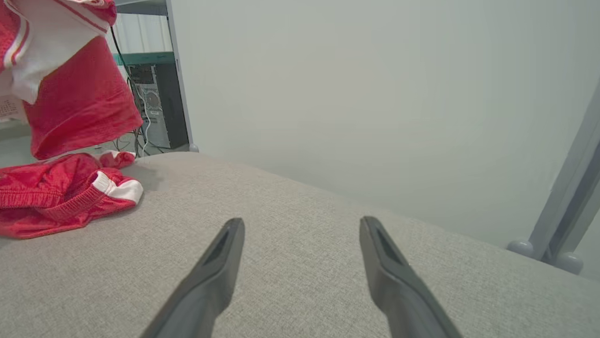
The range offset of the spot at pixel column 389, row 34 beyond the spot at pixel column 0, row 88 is 25.4 centimetres.
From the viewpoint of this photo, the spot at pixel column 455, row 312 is 18.9 centimetres away.
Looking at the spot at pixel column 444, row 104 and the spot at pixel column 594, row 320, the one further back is the spot at pixel column 444, row 104.
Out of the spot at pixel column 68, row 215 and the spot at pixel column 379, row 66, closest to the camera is the spot at pixel column 68, row 215.
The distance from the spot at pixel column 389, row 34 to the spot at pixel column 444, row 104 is 15.9 centimetres.
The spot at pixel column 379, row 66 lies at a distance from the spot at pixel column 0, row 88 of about 54.4 centimetres.
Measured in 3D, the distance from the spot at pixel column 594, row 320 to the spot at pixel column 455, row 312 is 10.7 centimetres.
